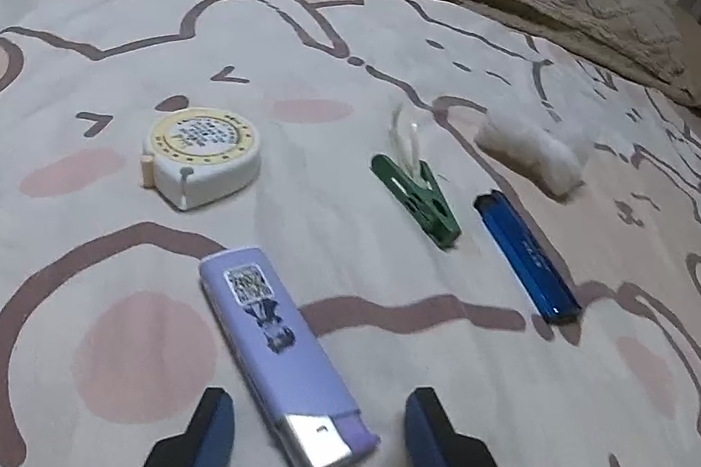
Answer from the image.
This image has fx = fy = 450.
**Question:** Which way could the white cotton wad slide in the image and risk hitting the purple lighter, right or left?
**Answer:** left

**Question:** Would shifting the purple lighter a little to the right in the picture bring it closer to the white cotton wad there?
**Answer:** yes

